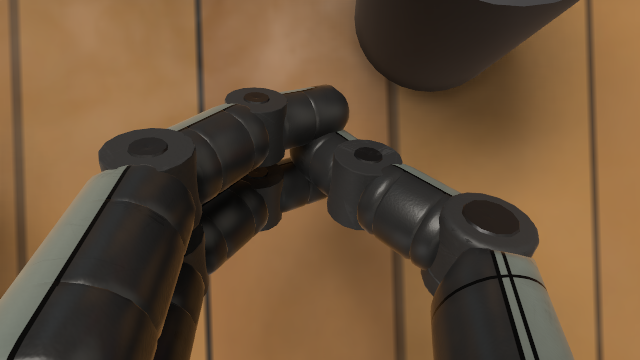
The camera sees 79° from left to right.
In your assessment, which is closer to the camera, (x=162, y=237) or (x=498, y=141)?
(x=162, y=237)

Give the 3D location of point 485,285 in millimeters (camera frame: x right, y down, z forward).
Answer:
(29, 18, 69)

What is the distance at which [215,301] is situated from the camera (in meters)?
0.186

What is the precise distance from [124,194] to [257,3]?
14.9cm

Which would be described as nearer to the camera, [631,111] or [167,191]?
[167,191]

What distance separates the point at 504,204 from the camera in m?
0.089

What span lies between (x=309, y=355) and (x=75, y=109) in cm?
16.2

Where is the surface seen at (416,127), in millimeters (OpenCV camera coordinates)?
(45, -24, 182)

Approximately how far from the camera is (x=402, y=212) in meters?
0.091

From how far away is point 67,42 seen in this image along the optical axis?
188mm

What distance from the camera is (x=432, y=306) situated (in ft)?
0.253

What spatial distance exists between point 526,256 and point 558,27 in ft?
0.487

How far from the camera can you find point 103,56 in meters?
0.188

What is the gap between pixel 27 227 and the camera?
190 millimetres

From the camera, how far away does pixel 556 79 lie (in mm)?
179

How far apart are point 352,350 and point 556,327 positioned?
134 millimetres

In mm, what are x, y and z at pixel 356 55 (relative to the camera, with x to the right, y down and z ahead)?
(17, -58, 183)

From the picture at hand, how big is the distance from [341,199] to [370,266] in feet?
0.291

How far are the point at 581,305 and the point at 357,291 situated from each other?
10.2cm

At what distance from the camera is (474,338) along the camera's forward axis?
0.062 metres

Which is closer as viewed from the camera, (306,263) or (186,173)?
(186,173)
